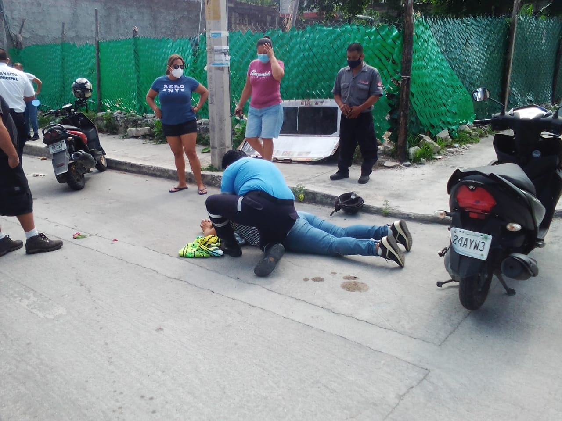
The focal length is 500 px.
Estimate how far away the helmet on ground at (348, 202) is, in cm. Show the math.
Edges: (330, 216), (363, 199)
Real size ≈ 41.7 cm
Size in the image = √((363 − 330)² + (216 − 199)²) = 37 px
Distance = focal length × real size ÷ size in the image = 500 × 41.7 ÷ 37 = 563.5 cm
